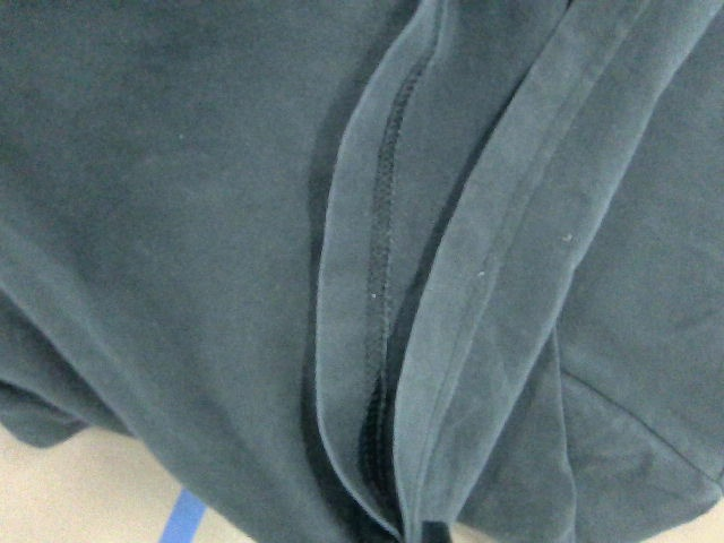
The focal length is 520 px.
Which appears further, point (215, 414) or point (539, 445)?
point (539, 445)

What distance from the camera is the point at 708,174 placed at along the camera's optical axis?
19.2 cm

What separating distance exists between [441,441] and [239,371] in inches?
2.64

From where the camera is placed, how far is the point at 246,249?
0.16 meters

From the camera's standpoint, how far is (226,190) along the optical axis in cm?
16.2

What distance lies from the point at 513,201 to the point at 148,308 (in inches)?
4.74

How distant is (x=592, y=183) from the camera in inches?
6.99

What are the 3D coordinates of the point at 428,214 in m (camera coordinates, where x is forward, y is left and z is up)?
(0.171, -0.021, 0.018)

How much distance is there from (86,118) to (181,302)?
0.206 ft

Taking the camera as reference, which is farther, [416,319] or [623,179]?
[623,179]

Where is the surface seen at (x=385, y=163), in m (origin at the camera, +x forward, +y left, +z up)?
(0.171, -0.007, 0.035)

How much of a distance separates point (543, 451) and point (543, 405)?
16 mm

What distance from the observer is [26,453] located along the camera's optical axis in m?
0.17

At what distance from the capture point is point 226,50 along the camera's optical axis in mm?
165

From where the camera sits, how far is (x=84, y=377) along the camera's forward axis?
6.09 inches

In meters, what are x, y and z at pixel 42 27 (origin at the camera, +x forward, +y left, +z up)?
(0.154, 0.095, 0.072)

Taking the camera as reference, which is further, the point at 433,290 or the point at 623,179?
the point at 623,179

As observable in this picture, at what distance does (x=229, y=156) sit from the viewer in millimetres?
163

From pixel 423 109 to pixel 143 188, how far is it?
0.09 meters

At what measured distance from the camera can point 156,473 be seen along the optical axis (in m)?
0.17

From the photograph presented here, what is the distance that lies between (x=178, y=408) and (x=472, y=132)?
129mm
